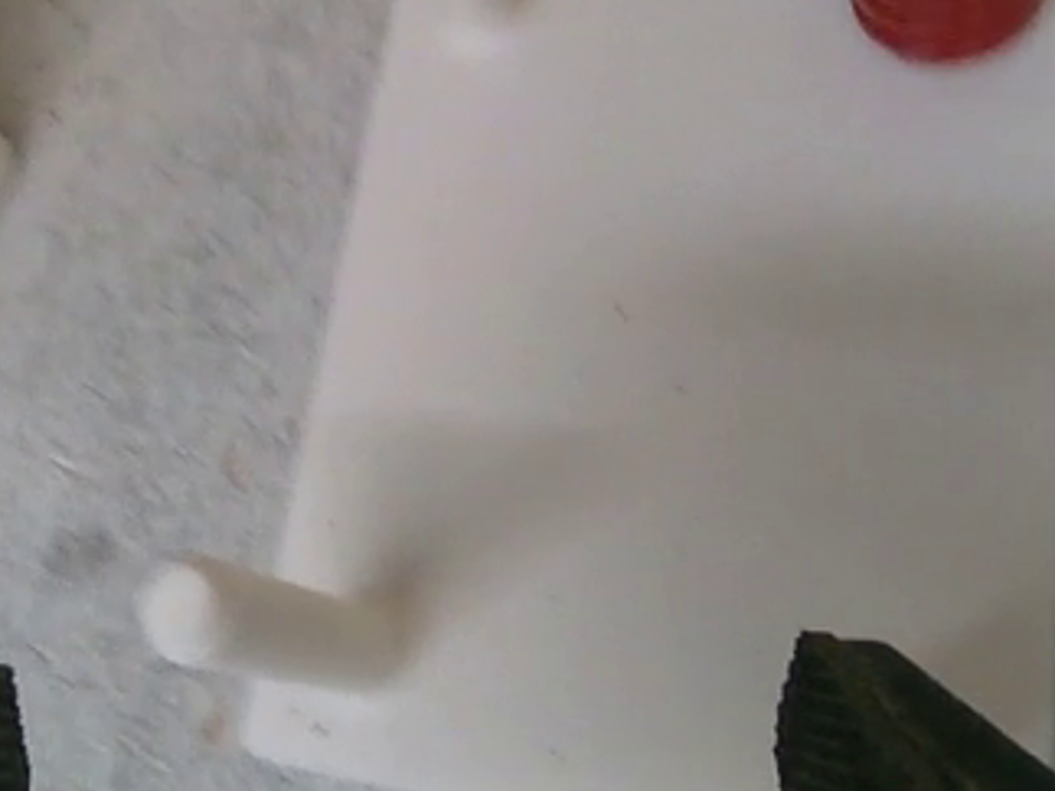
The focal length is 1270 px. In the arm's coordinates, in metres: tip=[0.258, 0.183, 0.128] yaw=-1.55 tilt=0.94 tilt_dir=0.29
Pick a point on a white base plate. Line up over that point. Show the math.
White base plate: pixel (690, 380)
Where the gripper would land: (645, 783)
Gap right in the image ≈ 0.012 m
Gap up in the image ≈ 0.061 m
Image right, in the arm's axes = (cos(yaw), sin(yaw)) = (cos(-1.55), sin(-1.55)) = (0.021, -1.000)
Image up, in the arm's axes = (-sin(yaw), cos(yaw)) = (1.000, 0.021)
Move = gap right × image right + gap up × image up = 0.012 × (0.021, -1.000) + 0.061 × (1.000, 0.021) = (0.061, -0.011) m
Target = tip + move = (0.258, 0.183) + (0.061, -0.011) = (0.319, 0.172) m
Distance to move = √(0.061² + (-0.011)²) = 0.062 m
Lined up before moving (within 0.02 m)? 0.062 ≥ 0.02, so no
